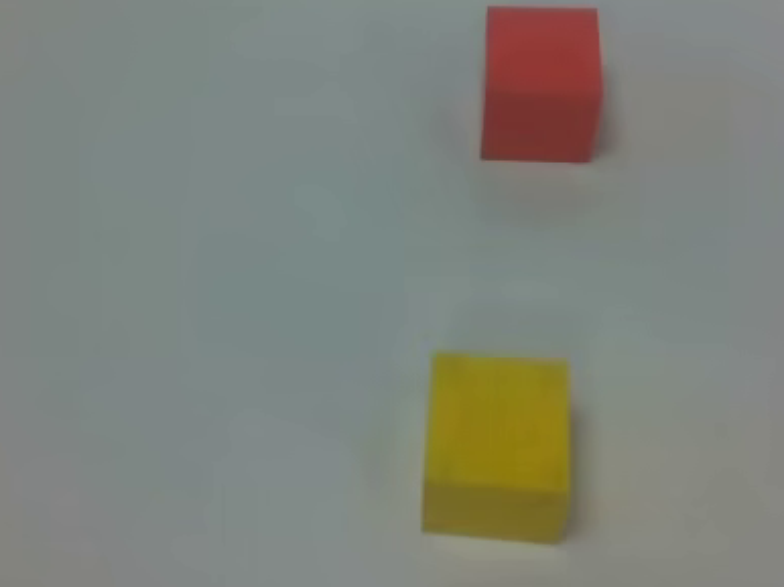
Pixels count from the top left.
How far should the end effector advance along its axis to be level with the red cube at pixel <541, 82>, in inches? 12.3 in.
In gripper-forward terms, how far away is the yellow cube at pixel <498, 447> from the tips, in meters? The yellow cube at pixel <498, 447> is 0.193 m ahead.
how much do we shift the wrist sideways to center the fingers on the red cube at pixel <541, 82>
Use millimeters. That's 69 mm right.
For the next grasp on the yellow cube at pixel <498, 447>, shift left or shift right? Hmm, right.
